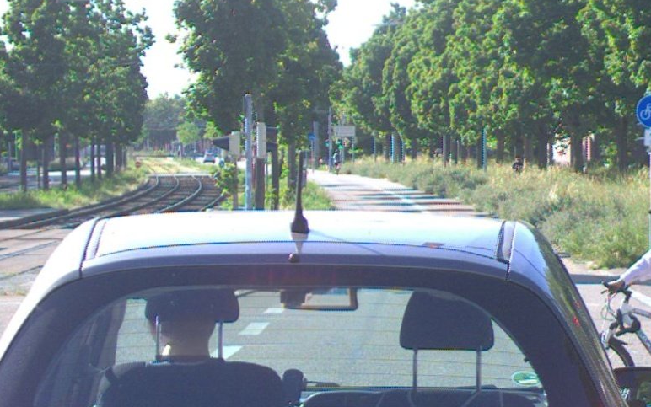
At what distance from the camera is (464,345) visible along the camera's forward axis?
7.25 m

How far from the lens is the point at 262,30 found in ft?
186

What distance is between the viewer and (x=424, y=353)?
6924 millimetres

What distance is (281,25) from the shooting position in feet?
185

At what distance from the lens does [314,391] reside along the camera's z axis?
8.26 metres
